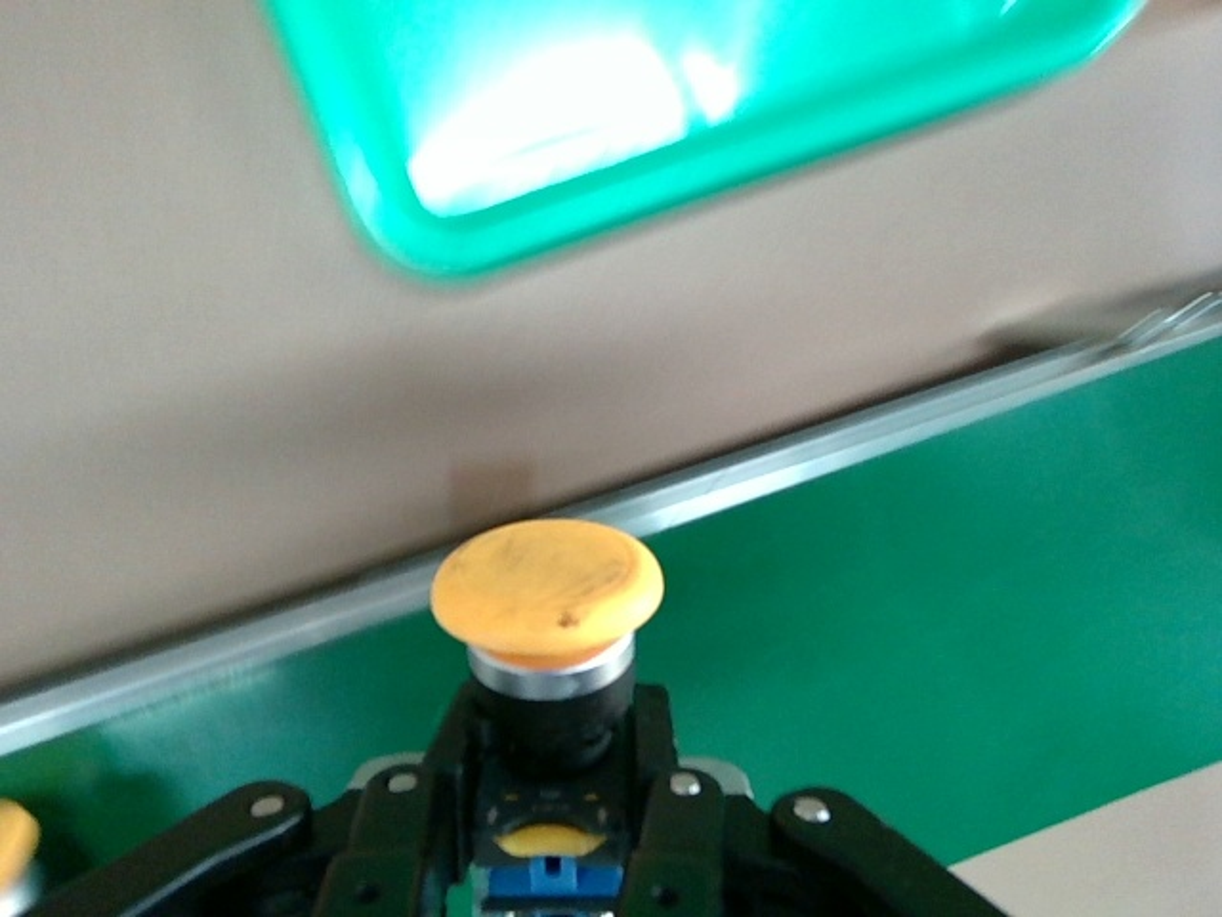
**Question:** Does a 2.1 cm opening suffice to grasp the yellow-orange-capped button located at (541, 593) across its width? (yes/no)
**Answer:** No.

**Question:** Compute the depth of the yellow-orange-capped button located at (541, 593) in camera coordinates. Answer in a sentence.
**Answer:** Seen from the camera, the yellow-orange-capped button located at (541, 593) lies at a depth of 12.6 cm.

